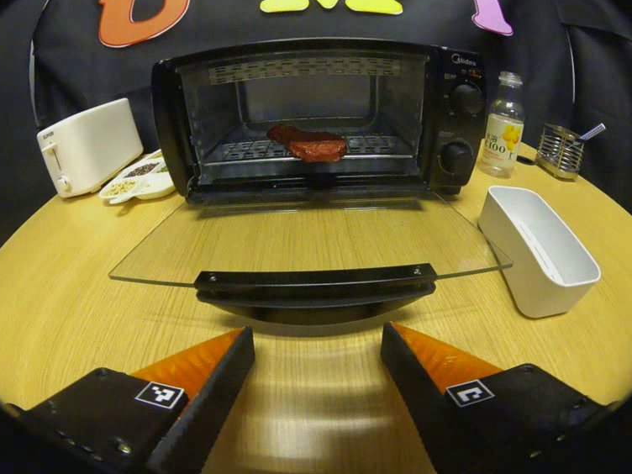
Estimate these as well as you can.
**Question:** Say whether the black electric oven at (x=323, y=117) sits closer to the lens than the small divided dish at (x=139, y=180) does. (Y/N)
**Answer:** N

